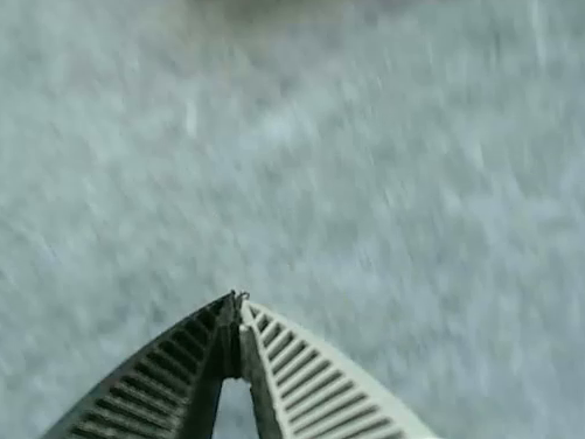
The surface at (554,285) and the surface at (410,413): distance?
63 millimeters.
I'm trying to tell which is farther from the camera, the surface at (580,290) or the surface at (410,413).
The surface at (580,290).
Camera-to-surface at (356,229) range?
142 millimeters.
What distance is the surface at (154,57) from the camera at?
165 millimeters.
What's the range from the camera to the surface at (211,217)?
150 millimeters.
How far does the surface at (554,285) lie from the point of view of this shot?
131 millimeters.
